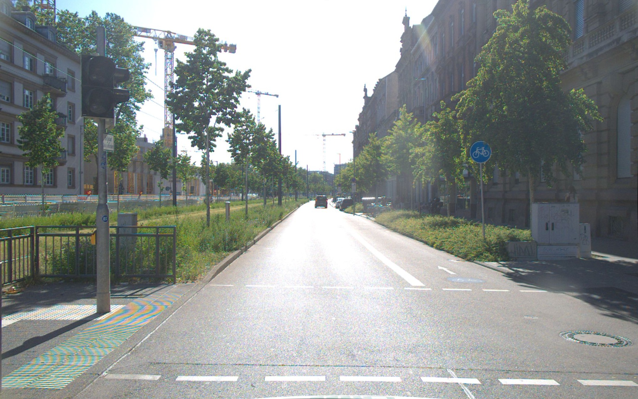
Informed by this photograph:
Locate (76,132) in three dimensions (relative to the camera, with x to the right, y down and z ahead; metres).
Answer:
(-25.71, -6.27, 55.65)

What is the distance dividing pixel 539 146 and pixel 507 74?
3.43 metres

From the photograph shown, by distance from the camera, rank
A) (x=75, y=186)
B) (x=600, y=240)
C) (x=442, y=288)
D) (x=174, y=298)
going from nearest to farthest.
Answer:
(x=174, y=298), (x=442, y=288), (x=600, y=240), (x=75, y=186)

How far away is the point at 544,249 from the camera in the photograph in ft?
47.2

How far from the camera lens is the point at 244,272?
36.1ft

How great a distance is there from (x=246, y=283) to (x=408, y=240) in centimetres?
1248

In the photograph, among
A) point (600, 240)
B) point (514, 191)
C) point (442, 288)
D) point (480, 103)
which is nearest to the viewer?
point (442, 288)

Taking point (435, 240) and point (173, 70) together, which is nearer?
point (173, 70)

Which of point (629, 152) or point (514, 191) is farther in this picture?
point (514, 191)

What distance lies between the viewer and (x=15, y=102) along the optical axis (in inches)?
1754

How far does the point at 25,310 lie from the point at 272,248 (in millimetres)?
9477

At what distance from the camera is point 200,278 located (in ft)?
32.7

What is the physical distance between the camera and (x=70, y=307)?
732 cm

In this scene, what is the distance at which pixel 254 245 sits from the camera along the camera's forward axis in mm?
17112

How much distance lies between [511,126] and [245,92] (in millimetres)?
8065

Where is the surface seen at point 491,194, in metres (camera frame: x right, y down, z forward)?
(10.12, -0.13, 32.35)

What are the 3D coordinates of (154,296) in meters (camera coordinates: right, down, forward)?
(-2.57, 1.44, 8.12)

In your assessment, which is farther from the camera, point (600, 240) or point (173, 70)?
point (600, 240)

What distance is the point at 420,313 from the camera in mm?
7382

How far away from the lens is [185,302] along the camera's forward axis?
7763mm

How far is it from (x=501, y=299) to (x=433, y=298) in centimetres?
109

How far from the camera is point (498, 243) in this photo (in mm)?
14762

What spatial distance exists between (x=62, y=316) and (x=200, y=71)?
10.2m
